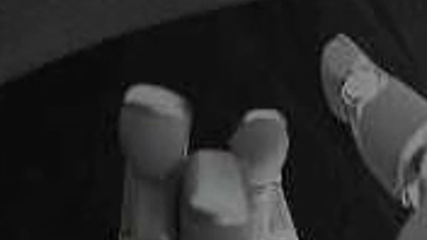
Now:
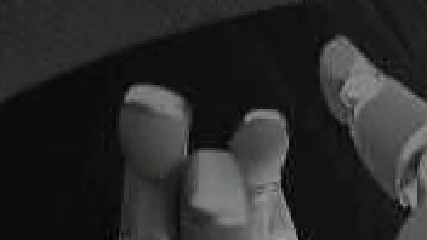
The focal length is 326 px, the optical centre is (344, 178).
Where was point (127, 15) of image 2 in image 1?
[116, 3]
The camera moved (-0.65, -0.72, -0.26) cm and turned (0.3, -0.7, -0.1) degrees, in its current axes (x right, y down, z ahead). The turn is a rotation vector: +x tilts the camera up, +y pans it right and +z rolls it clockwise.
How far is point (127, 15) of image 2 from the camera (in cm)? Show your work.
Same point in image 1: (116, 3)
Lens distortion: too large to triangulate
Estimated depth ≈ 22.5 cm
